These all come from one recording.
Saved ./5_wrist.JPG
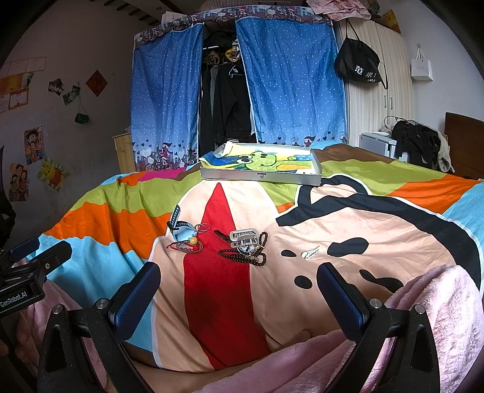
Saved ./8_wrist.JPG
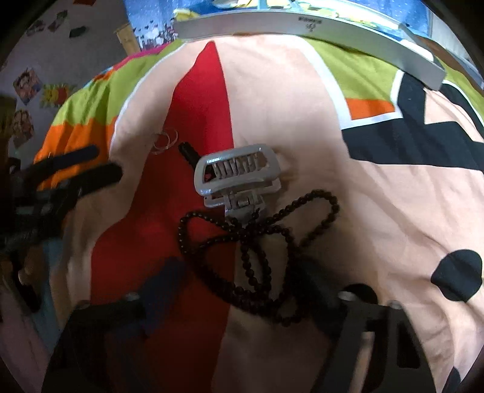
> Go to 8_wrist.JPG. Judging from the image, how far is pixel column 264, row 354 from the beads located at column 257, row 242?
0.075m
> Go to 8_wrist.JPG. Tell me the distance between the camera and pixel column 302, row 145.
0.146m
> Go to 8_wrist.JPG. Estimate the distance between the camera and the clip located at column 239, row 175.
0.127m
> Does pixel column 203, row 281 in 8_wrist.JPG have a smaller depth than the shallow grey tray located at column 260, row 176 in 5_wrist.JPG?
yes
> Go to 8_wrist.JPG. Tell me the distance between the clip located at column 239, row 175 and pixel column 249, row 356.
0.115m
